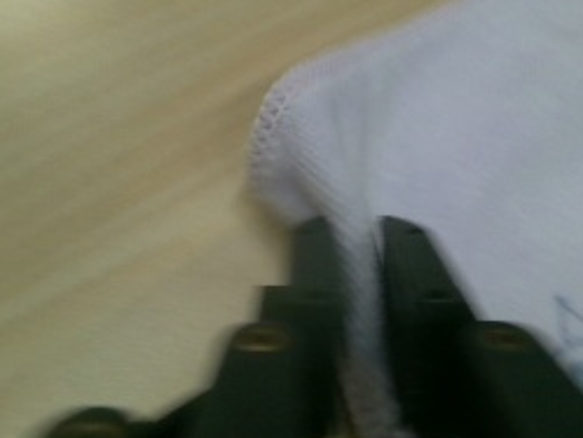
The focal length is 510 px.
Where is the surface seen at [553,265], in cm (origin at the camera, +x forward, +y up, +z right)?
(11.9, -1.1, 6.3)

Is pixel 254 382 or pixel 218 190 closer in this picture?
pixel 254 382

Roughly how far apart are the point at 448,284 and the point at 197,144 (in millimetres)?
74

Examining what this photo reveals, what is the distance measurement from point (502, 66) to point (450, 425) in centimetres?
12.7

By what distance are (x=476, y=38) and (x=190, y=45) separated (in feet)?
0.30

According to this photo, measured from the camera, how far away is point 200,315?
4.22 inches

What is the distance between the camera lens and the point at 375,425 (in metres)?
0.08

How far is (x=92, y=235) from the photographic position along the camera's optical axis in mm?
110

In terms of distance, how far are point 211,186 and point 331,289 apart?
54 millimetres

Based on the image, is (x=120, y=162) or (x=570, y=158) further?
(x=570, y=158)

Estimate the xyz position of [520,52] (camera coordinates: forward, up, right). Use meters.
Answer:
(0.166, 0.055, 0.076)

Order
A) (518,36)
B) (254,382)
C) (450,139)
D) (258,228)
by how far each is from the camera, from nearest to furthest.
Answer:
(254,382), (258,228), (450,139), (518,36)

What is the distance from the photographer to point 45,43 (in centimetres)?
13.2

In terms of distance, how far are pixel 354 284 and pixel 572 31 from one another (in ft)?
0.48

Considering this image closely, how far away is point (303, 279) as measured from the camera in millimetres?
81

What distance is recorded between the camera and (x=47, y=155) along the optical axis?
117mm

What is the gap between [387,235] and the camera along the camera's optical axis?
92 millimetres

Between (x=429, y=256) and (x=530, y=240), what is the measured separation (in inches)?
1.98

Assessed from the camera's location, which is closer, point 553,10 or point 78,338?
point 78,338

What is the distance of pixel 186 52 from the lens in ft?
0.46

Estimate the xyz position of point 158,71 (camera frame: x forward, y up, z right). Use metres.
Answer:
(0.136, 0.039, -0.035)

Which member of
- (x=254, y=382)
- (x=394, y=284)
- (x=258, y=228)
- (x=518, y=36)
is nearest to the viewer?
(x=254, y=382)

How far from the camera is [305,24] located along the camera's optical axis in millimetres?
156
